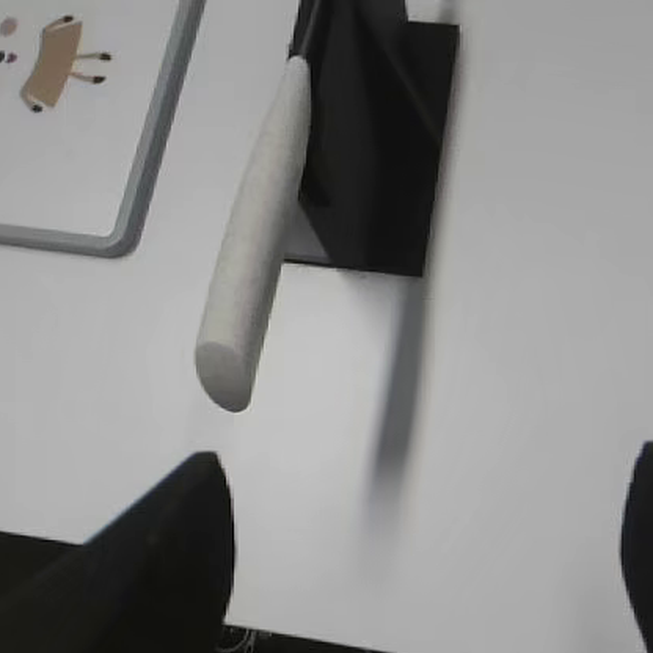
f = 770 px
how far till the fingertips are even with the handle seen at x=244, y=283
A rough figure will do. 0.14 m
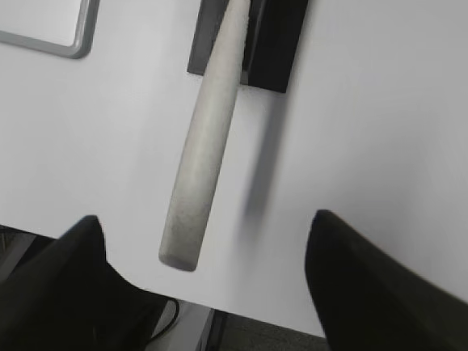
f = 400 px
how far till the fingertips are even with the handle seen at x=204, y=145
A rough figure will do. 0.06 m
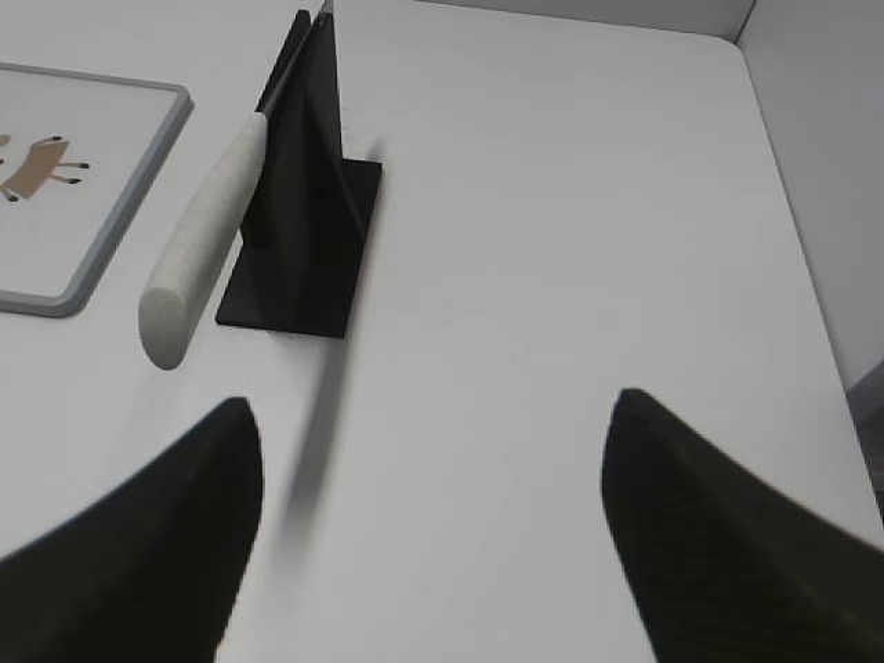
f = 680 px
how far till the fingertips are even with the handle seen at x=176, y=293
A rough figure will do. 0.13 m
